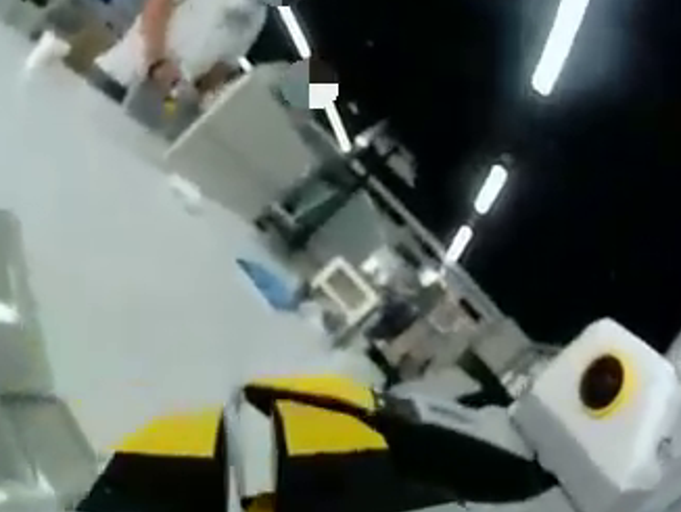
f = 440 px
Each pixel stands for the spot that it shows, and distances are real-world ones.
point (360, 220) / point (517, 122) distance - 2.73 m
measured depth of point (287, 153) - 1.53 m
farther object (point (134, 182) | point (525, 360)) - point (525, 360)
